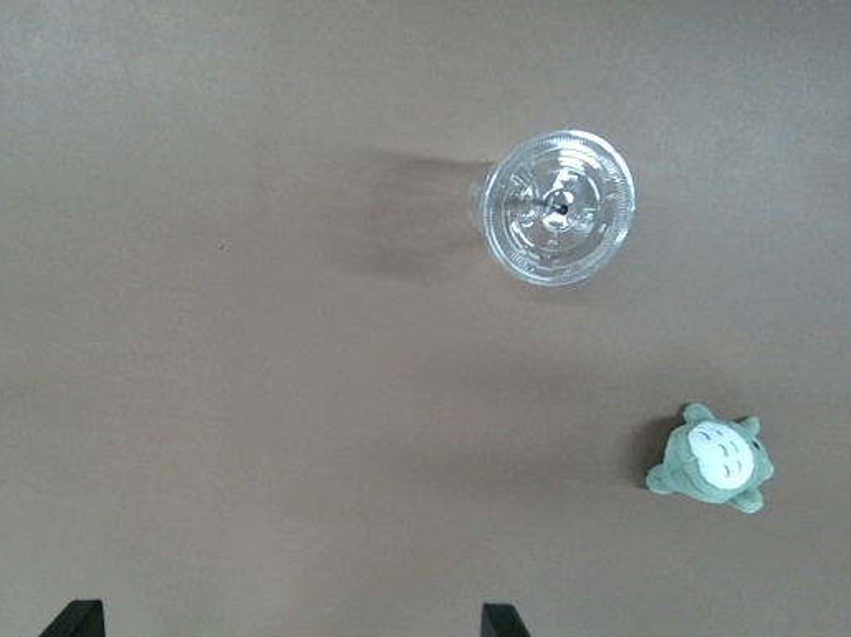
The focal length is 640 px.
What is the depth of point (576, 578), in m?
0.670
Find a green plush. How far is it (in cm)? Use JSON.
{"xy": [714, 462], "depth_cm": 55.8}
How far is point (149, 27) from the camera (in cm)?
49.9
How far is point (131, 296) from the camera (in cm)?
56.5
